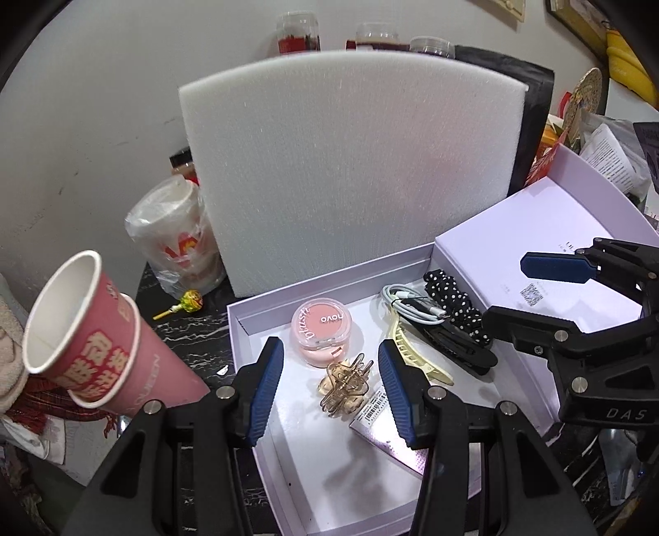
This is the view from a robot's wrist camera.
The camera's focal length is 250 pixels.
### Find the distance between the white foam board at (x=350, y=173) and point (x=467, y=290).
It's about 15.6 cm.

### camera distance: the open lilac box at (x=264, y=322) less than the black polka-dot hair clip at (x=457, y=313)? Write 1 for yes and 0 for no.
0

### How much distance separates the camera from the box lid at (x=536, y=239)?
Its depth is about 20.0 cm.

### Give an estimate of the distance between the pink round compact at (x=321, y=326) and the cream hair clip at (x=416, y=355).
Approximately 9.1 cm.

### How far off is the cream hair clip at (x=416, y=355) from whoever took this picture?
About 21.3 cm from the camera.

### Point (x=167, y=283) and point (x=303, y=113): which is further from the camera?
The more distant is point (x=167, y=283).

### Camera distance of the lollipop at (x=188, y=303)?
Around 27.0 cm.

